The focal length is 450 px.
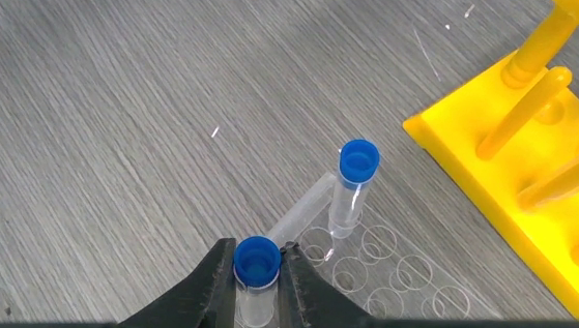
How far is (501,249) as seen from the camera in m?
0.224

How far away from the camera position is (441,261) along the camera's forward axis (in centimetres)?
22.2

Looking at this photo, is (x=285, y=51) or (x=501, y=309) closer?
(x=501, y=309)

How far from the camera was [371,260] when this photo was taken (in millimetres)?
221

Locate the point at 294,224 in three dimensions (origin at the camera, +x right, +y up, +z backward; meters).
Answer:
(0.002, -0.029, -0.212)

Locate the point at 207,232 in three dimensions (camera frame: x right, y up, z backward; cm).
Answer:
(-4.2, -3.5, -22.7)

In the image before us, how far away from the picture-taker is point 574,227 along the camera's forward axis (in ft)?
0.698

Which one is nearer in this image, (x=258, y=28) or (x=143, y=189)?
(x=143, y=189)

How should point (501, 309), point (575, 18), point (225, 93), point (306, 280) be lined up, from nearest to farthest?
point (306, 280)
point (575, 18)
point (501, 309)
point (225, 93)

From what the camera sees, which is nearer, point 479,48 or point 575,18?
point 575,18

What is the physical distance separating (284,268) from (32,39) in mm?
245

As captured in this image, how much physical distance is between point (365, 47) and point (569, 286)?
16.1 centimetres

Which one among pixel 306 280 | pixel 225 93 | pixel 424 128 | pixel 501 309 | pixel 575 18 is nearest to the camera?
pixel 306 280

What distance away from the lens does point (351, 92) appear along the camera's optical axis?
0.257m

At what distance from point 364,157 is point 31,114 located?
0.204 metres

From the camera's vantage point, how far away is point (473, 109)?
9.29 inches

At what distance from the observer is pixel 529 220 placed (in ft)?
0.702

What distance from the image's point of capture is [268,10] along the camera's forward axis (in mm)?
279

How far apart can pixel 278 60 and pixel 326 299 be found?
0.643 feet

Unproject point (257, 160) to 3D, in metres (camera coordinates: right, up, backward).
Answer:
(-0.018, 0.001, -0.242)

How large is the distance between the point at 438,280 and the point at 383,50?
0.134 metres

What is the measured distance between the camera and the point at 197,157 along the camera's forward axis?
0.796 feet

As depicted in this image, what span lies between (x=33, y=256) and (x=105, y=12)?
6.08 inches
